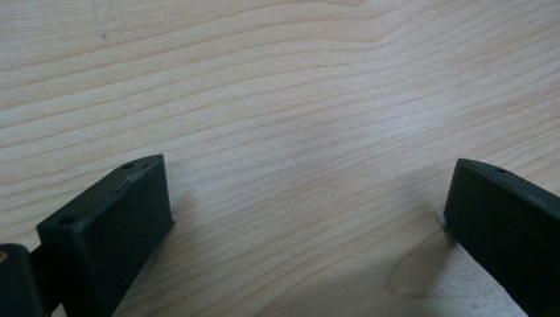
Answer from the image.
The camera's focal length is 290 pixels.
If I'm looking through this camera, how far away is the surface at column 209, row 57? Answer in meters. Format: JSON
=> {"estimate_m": 0.129}
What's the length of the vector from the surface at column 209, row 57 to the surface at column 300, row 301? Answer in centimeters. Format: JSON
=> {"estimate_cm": 10.6}
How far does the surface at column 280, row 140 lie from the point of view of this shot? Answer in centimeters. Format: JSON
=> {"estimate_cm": 11.2}
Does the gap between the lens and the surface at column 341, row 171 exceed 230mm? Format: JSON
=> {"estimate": false}
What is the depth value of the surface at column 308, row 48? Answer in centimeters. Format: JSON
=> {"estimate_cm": 13.2}
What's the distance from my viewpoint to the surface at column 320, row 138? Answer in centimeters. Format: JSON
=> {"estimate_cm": 11.3}
